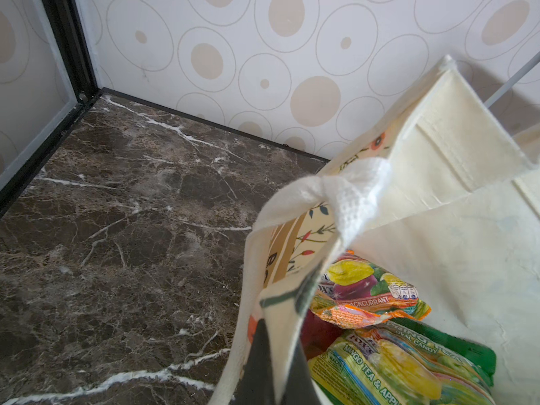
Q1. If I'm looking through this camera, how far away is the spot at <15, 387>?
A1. roughly 209 millimeters

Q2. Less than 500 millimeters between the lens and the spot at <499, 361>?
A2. yes

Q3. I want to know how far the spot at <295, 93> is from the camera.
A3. roughly 463 millimeters

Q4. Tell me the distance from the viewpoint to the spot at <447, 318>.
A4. roughly 237 millimeters

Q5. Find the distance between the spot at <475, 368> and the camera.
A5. roughly 203 millimeters

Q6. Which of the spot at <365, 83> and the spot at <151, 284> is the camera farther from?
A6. the spot at <365, 83>

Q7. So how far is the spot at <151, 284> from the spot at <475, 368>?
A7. roughly 349 millimeters

